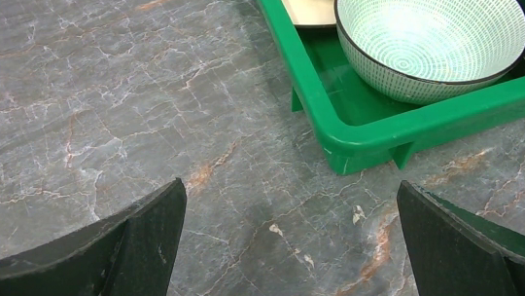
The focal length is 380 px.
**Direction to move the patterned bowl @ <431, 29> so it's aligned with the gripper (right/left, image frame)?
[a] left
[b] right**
[a]

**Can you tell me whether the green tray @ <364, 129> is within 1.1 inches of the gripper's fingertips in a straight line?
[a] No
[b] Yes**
[a]

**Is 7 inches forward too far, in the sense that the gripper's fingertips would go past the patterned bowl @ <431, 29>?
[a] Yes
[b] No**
[a]

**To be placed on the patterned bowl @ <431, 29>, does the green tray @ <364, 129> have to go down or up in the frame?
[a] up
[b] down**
[a]

